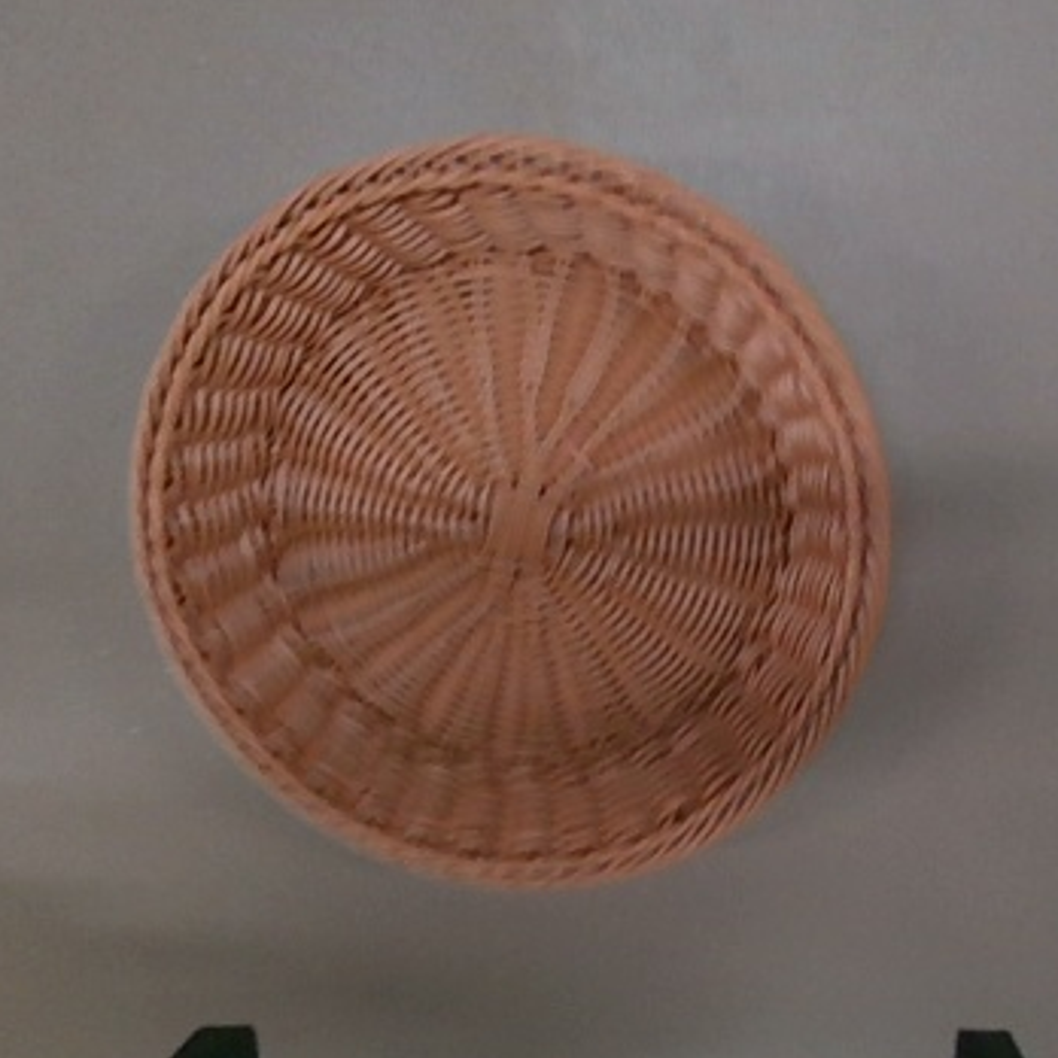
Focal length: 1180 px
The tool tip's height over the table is 36.3 cm.
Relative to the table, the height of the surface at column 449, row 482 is 1.5 cm.
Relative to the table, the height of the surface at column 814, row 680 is 5.3 cm.
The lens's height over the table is 50.2 cm.
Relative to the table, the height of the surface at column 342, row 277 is 2.7 cm.
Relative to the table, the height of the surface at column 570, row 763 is 1.6 cm.
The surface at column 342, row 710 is 1.8 cm above the table.
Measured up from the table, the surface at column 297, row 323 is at 2.5 cm.
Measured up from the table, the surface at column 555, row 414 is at 1.6 cm.
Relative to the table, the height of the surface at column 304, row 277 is 3.8 cm.
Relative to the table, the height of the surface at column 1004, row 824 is 0.0 cm.
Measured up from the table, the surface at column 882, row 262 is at 0.0 cm.
